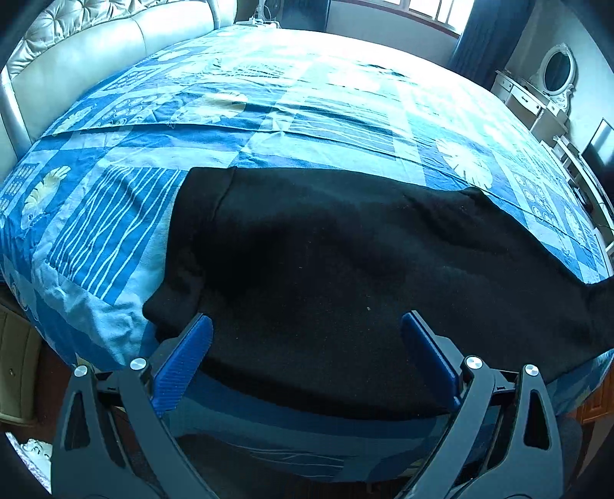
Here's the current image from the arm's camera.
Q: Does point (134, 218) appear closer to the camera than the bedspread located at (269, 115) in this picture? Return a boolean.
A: True
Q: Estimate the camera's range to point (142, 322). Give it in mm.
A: 138 millimetres
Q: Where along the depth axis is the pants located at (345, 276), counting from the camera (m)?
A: 0.154 metres
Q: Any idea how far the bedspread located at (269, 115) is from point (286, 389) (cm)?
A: 33.3 centimetres
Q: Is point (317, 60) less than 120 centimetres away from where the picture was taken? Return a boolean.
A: True
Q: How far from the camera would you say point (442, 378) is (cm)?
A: 6.5 centimetres
